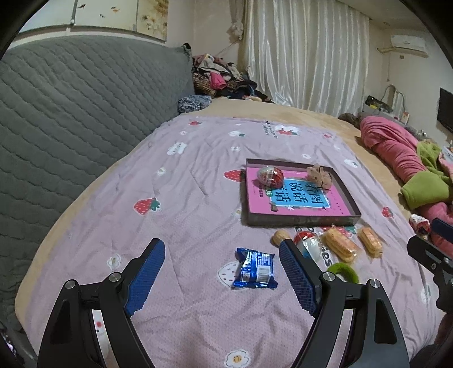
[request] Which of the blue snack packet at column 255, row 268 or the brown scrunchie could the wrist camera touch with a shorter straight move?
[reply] the blue snack packet
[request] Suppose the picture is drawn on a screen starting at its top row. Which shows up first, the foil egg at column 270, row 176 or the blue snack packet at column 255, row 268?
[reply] the foil egg
